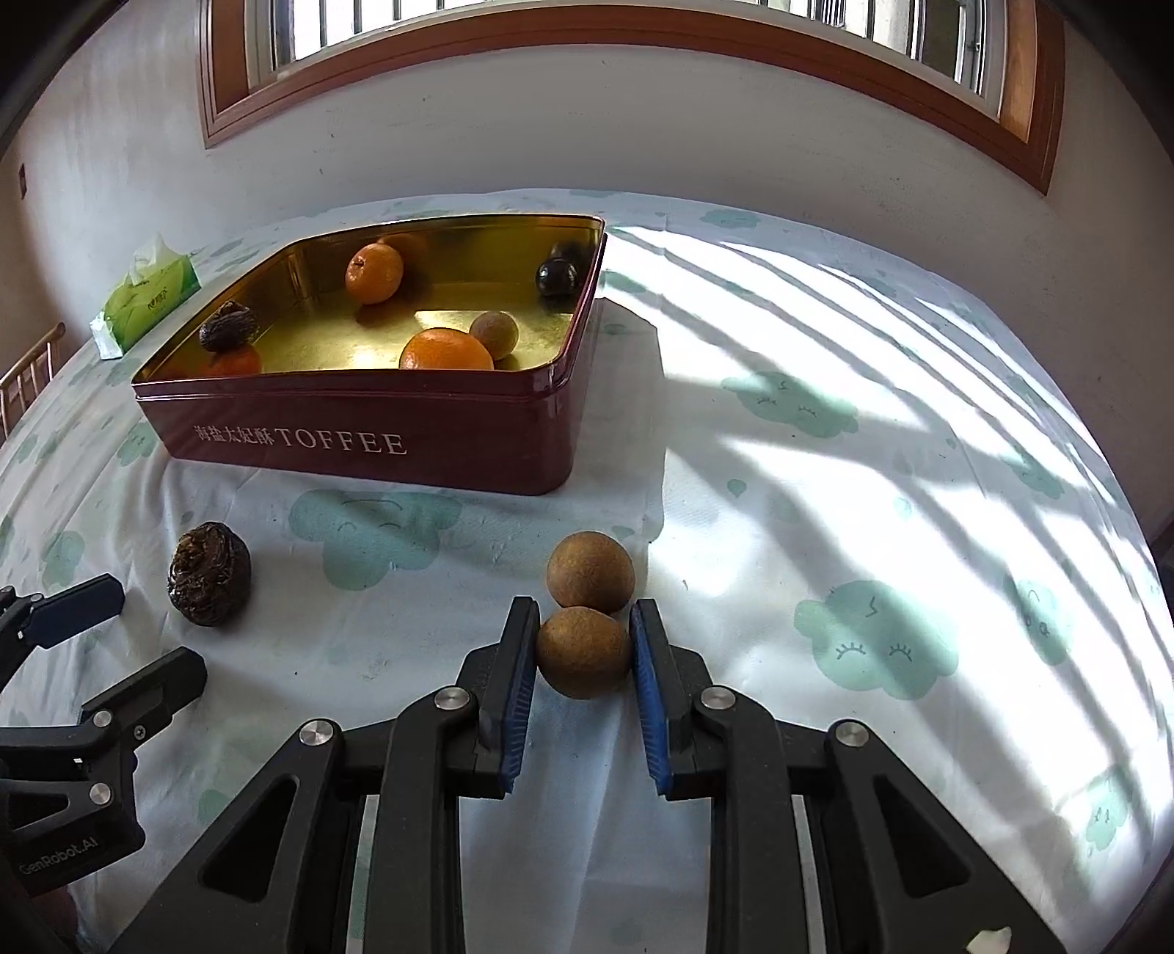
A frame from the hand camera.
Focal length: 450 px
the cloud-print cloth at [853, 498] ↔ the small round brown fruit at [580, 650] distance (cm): 13.0
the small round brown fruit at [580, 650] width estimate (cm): 2.4
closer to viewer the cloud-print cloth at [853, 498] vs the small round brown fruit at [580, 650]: small round brown fruit
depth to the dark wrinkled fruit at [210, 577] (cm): 11.1
